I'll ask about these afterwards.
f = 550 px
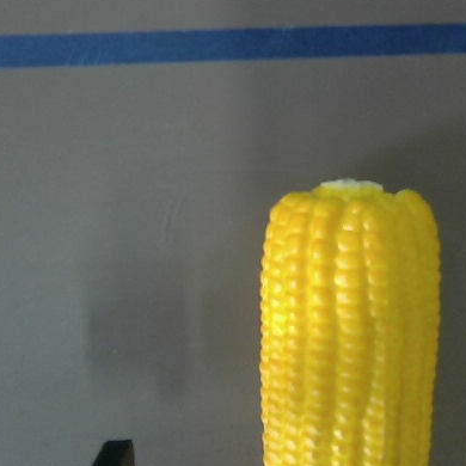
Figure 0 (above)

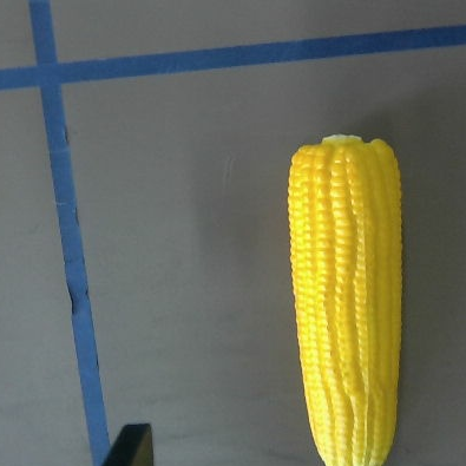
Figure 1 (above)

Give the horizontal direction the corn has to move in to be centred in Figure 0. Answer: left
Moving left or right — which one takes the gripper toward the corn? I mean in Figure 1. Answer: right
